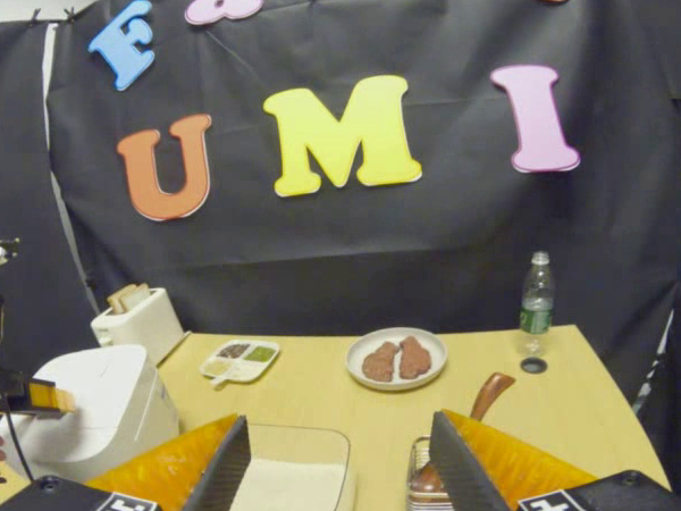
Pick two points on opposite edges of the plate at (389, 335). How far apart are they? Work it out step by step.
Actual size ~ 19.6 cm
Opposite edges: (346, 359), (446, 359)
Apparent size = 446 - 346 = 100 px
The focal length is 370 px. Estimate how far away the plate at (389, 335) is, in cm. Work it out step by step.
Distance = focal length * actual size / apparent size = 370 * 19.6 / 100 = 72.5 cm
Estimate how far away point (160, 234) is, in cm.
95.2
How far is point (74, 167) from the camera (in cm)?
86.9
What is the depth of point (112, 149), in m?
0.888
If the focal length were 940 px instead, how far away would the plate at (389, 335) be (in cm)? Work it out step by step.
Distance = focal length * actual size / apparent size = 940 * 19.6 / 100 = 184.2 cm
